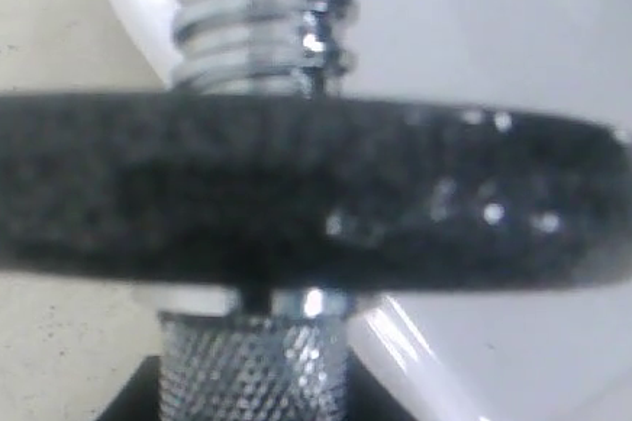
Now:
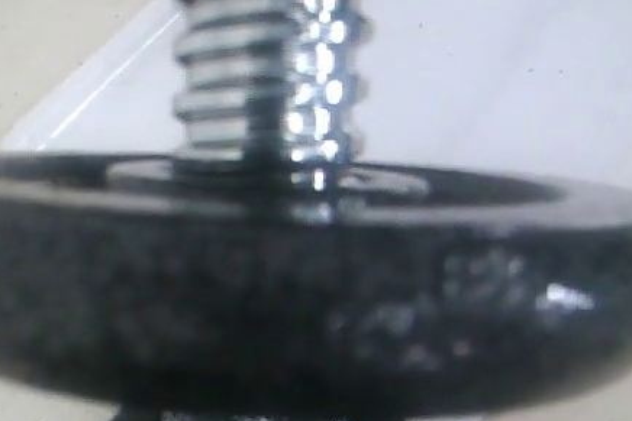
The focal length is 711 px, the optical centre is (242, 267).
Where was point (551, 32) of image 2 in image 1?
out of view
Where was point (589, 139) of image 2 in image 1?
out of view
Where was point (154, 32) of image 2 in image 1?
out of view
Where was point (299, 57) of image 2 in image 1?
moved
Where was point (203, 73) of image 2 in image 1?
moved
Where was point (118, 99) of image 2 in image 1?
out of view
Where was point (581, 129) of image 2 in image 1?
out of view
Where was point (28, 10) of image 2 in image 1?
out of view
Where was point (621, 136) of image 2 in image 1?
out of view
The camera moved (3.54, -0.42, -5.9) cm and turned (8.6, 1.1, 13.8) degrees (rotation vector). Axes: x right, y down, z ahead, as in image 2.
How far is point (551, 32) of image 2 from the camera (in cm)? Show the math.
Same point in image 1: out of view, so can't triangulate
Estimated depth ~ 28.5 cm
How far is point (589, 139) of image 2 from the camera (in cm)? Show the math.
Same point in image 1: out of view, so can't triangulate
Estimated depth ~ 26.4 cm
